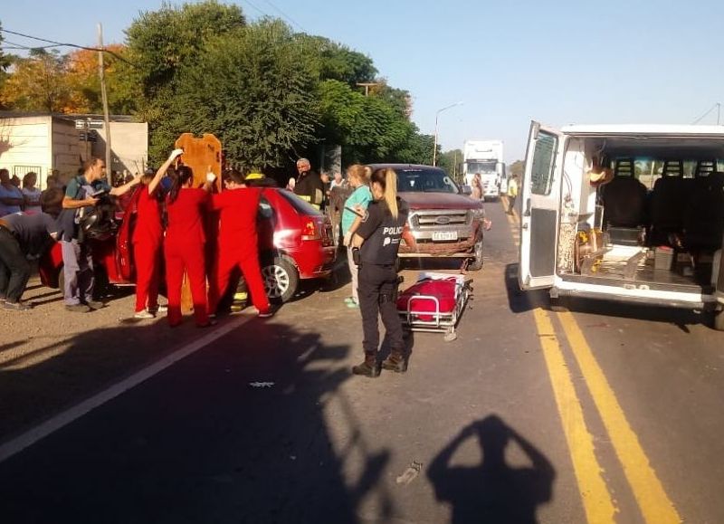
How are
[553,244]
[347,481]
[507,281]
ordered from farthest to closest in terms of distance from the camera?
[507,281], [553,244], [347,481]

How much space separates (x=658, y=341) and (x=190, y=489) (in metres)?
5.77

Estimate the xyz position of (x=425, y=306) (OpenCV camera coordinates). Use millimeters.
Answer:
(697, 485, 8141)

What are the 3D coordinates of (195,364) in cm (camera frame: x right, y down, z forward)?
(-156, 96, 700)

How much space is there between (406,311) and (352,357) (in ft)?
3.63

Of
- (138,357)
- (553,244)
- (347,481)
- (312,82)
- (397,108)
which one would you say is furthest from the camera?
(397,108)

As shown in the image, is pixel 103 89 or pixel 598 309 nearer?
pixel 598 309

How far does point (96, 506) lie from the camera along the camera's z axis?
3.99m

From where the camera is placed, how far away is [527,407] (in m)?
5.74

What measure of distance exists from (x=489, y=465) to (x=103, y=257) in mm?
6986

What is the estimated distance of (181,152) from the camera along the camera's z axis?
850cm

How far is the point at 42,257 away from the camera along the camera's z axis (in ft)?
33.6

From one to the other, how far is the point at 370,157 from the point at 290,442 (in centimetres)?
4214

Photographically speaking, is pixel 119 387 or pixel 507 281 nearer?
pixel 119 387

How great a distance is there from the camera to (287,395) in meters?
6.00

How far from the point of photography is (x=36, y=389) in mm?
6137

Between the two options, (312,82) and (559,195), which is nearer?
(559,195)

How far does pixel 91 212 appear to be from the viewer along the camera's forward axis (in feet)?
30.6

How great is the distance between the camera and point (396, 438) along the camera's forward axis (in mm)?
5043

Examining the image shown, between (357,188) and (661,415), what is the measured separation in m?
4.57

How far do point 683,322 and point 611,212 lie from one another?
10.4ft

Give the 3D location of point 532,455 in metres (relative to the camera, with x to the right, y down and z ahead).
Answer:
(1.09, 1.24, 4.75)

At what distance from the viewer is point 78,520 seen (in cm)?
383
